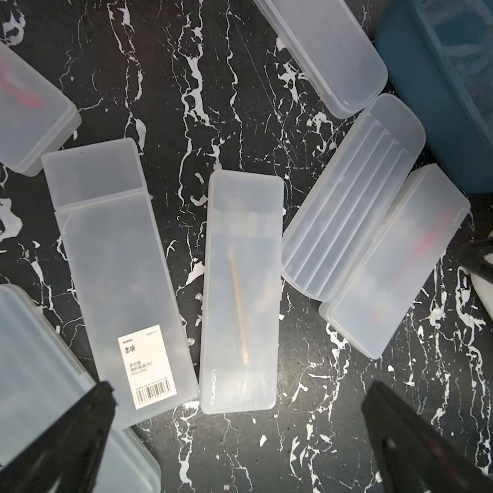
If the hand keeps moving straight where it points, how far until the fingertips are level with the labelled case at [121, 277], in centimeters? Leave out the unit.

12.1

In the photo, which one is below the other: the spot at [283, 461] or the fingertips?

the spot at [283, 461]

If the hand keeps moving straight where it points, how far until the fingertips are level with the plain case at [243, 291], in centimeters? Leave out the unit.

14.0

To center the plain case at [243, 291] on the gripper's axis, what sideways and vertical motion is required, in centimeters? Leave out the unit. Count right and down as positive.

0.2, 6.2

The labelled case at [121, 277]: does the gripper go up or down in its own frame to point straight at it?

down

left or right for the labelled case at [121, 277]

left

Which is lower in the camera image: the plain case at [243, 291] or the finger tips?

the finger tips

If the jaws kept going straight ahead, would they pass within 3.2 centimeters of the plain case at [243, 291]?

no

